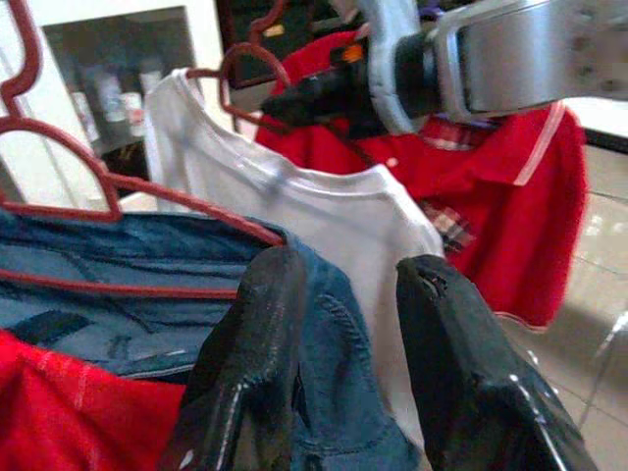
**Could you estimate how far point (x=204, y=186) is from the camera?
a) 398 mm
b) 770 mm**
a

**how far is point (x=140, y=252) from point (x=306, y=218) in real life
a) 139 mm
b) 24 mm
c) 77 mm
d) 43 mm**
a

**I want the one farther from the camera, point (x=551, y=173) or point (x=140, y=252).
a) point (x=140, y=252)
b) point (x=551, y=173)**
b

**What's the distance from my viewpoint to point (x=183, y=257)?
a) 440 mm
b) 251 mm**
b

**what is distance of point (x=306, y=218) to the camera
a) 342 mm
b) 170 mm
c) 85 mm
d) 42 mm**
a

